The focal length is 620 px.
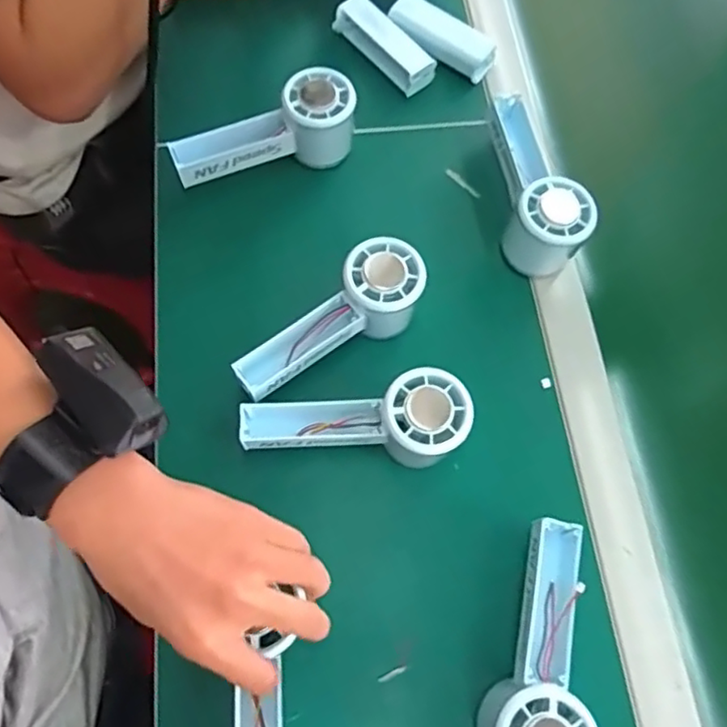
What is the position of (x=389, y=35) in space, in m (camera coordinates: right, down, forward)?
(0.024, -0.304, 0.575)

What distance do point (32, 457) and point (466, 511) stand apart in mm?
279

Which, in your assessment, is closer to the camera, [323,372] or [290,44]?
[323,372]

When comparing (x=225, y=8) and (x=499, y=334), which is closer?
(x=499, y=334)

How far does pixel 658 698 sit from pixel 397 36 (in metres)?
0.565

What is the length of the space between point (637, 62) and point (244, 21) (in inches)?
66.32

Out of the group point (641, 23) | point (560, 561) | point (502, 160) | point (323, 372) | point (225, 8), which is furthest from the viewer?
point (641, 23)

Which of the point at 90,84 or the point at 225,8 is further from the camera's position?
the point at 225,8

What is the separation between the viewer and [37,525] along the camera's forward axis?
18.22 inches

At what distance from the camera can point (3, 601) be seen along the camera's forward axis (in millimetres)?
399

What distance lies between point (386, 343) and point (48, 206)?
1.402 ft

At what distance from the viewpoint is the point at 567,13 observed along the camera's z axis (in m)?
1.867

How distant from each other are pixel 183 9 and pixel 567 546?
0.582 m

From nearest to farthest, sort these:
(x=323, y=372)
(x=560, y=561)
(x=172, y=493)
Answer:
(x=172, y=493) → (x=560, y=561) → (x=323, y=372)

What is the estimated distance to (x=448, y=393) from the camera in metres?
0.407

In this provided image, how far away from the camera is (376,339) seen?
0.474 m

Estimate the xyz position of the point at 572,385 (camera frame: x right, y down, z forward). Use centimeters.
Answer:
(16.1, 1.7, 48.2)

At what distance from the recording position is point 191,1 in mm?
593

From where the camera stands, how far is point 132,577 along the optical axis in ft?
1.007

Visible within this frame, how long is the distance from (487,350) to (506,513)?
0.415 ft

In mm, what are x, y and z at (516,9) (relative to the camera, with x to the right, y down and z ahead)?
(460, -1063, 1866)

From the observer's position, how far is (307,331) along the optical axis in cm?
45.0

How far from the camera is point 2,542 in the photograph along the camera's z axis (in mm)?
424
